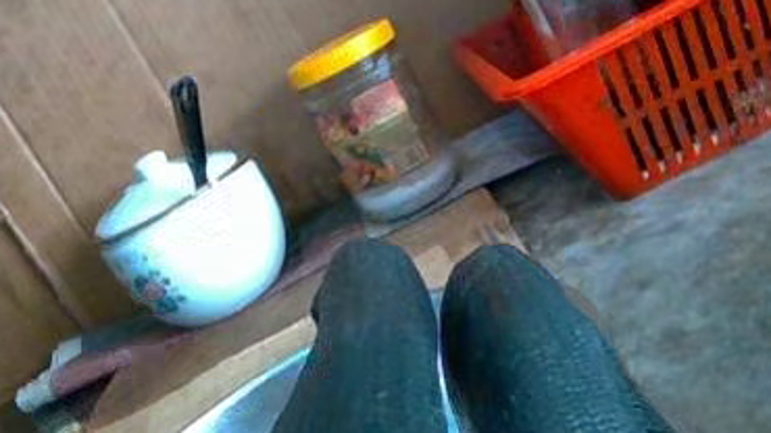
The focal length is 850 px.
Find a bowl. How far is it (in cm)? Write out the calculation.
Pixel: (209, 255)
Opposite edges: (134, 297), (280, 212)
Apparent size = sqrt((280 - 134)**2 + (297 - 212)**2) = 169 px
True size ~ 10.2 cm
Depth = focal length * true size / apparent size = 850 * 10.2 / 169 = 51.3 cm
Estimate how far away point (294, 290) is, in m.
0.507
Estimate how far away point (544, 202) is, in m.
0.441
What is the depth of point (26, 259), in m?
0.621
